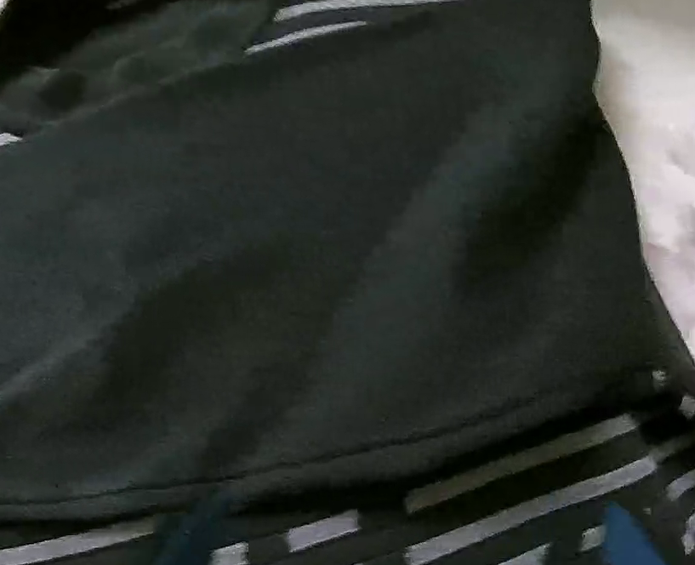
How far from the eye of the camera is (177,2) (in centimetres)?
26.0

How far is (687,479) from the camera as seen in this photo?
0.561 ft

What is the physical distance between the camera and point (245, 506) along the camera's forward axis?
172mm

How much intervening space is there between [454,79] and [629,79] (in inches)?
5.03

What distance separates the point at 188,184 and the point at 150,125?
1.63 inches

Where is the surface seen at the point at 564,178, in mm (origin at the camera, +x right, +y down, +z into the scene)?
(91, -47, 210)

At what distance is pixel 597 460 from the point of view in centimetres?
17.5

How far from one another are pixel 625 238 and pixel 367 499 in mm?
151

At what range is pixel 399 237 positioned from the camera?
20.2 centimetres

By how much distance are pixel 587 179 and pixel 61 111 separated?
0.831 ft

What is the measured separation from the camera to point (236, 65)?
23.9 cm

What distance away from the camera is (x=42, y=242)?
0.656 feet

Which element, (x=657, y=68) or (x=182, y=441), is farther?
(x=657, y=68)

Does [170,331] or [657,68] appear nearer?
[170,331]

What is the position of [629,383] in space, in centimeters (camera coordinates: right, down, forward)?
(10.6, 3.6, 17.5)

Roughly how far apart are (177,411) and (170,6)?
222mm

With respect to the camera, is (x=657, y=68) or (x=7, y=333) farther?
(x=657, y=68)

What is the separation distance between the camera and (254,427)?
176mm

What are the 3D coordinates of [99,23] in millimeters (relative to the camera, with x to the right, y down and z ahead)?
(-144, -151, 252)

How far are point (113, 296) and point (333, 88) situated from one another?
0.132 m

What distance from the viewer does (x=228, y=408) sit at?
17.8 cm
